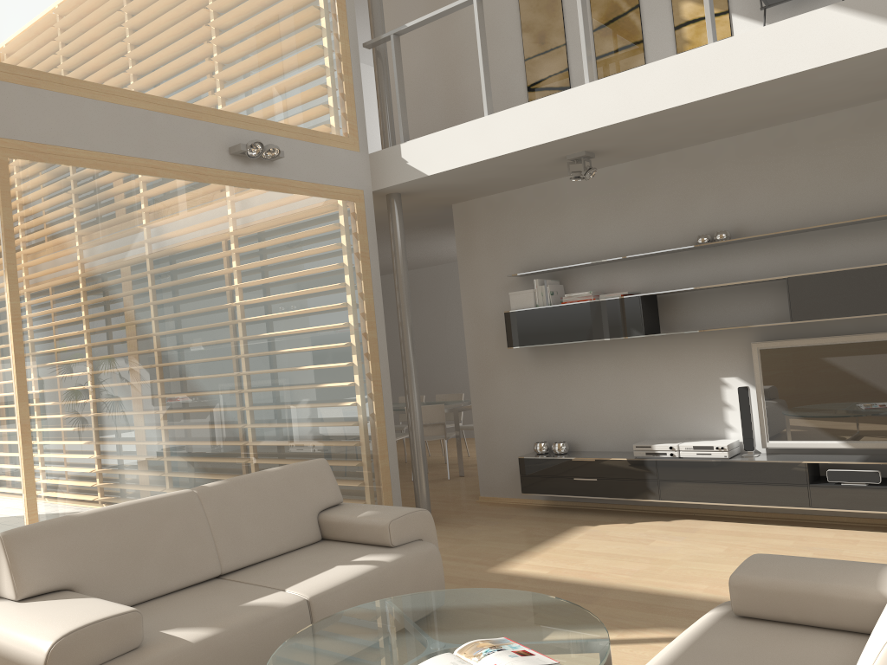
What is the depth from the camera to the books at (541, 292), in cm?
626.7
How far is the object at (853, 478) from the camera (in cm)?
481.9
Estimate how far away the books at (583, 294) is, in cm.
602.6
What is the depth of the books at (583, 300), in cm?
601.6
